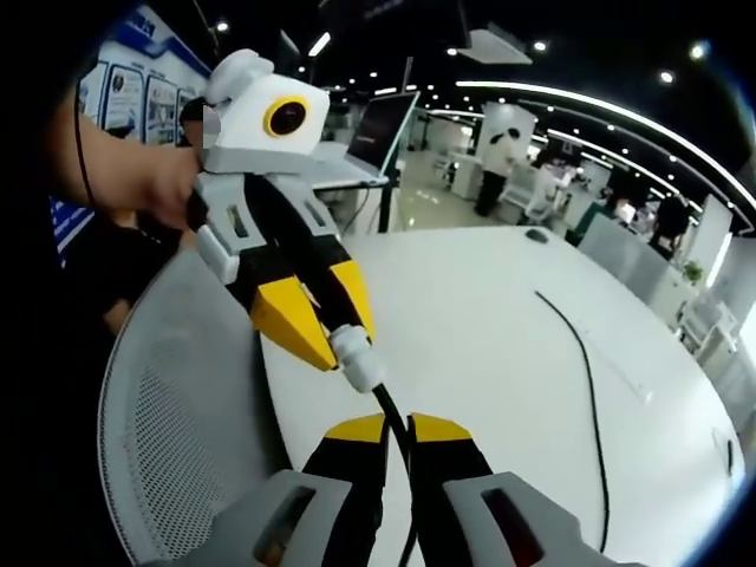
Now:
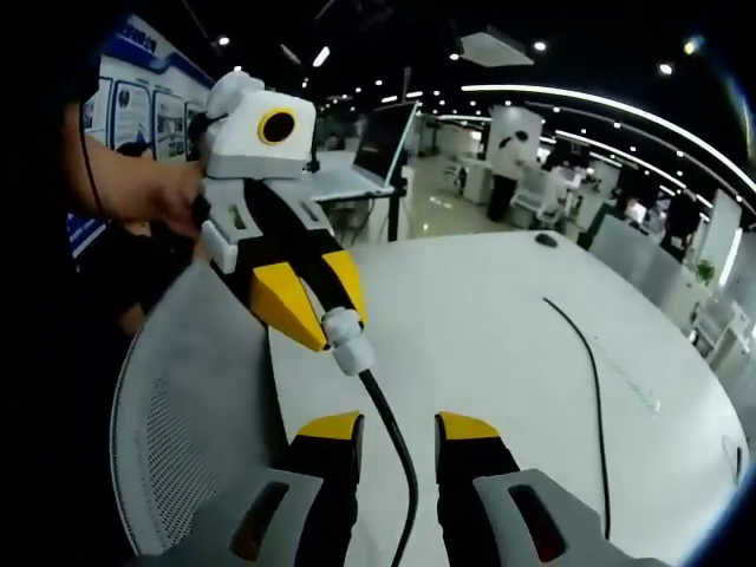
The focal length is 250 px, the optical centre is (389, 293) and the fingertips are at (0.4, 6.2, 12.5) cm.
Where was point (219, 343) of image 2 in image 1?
[207, 337]
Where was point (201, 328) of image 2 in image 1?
[188, 323]
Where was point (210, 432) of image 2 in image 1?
[202, 436]
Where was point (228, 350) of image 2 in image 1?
[217, 345]
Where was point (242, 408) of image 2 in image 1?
[234, 408]
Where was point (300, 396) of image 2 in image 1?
[295, 394]
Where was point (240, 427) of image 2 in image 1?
[233, 428]
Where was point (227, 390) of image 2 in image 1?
[218, 388]
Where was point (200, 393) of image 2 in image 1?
[189, 393]
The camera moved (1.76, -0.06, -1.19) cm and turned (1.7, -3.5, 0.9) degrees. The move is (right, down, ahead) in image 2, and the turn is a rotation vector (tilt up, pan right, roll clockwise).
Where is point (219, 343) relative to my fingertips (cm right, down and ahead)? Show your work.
Same point in image 1: (207, 337)
Lens distortion: too large to triangulate
Depth ≈ 26.5 cm
Right of the camera ≈ -22.1 cm
Down from the camera ≈ 6.4 cm
From the fingertips = (right, down, depth) − fingertips = (-22.1, 6.4, 26.5) − (0.4, 6.2, 12.5) = (-22.5, 0.2, 14.0) cm
Would closing now pinch that exact spot? no
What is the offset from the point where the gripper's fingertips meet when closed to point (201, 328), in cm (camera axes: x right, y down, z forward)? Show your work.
Same point in image 1: (188, 323)
Lens distortion: too large to triangulate
Depth ≈ 24.0 cm
Right of the camera ≈ -23.0 cm
Down from the camera ≈ 4.3 cm
From the fingertips = (right, down, depth) − fingertips = (-23.0, 4.3, 24.0) − (0.4, 6.2, 12.5) = (-23.4, -1.9, 11.5) cm
Would closing now pinch that exact spot? no
